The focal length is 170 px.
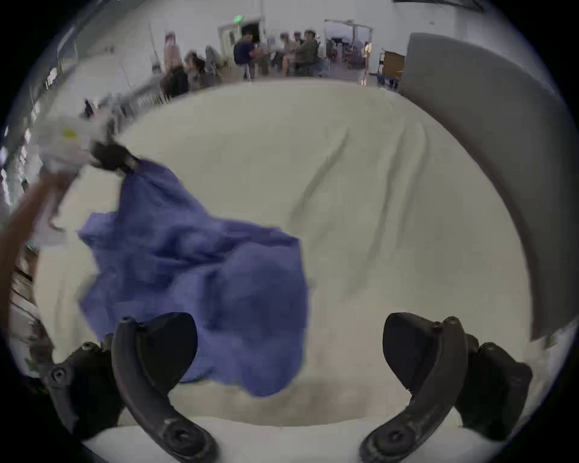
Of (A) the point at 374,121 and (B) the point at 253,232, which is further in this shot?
(A) the point at 374,121

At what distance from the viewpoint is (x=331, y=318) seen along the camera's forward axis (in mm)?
157

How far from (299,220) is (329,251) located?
0.06 metres

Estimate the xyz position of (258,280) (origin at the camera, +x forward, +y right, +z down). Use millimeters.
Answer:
(170, -32, 50)

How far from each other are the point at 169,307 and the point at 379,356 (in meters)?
0.26

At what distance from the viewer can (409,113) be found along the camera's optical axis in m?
0.49

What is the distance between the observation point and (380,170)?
27.2cm

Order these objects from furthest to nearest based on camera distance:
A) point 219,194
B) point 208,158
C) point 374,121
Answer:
1. point 374,121
2. point 208,158
3. point 219,194

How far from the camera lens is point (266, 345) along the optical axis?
0.14 meters

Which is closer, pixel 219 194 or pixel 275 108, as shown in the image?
pixel 219 194

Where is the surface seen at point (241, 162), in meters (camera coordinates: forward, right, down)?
(0.288, -0.087, -0.126)

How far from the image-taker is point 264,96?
1.743ft

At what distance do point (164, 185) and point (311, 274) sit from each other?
0.940ft

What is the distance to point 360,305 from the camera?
162 mm

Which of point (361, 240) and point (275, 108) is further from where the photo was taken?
point (275, 108)

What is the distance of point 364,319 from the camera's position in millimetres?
155

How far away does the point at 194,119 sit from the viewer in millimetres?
451

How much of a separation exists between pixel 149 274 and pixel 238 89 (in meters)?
0.93

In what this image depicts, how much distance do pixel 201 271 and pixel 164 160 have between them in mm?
329

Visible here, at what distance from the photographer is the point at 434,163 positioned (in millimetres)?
300

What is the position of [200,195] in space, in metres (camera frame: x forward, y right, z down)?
(0.248, -0.143, -0.058)

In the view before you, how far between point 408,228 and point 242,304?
9.40 inches

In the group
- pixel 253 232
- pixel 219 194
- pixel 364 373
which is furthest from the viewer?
pixel 219 194
